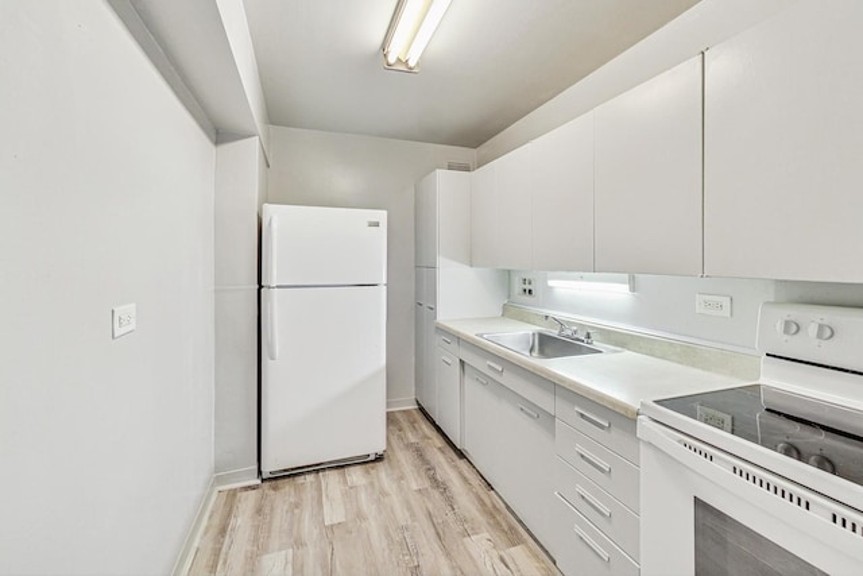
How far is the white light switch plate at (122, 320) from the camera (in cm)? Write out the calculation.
Edges: (124, 304), (124, 335)
True size: about 9.7 cm
Size in the image = 335 - 304 = 31 px
Focal length: about 380 px
Distance = focal length * true size / size in the image = 380 * 9.7 / 31 = 118.9 cm
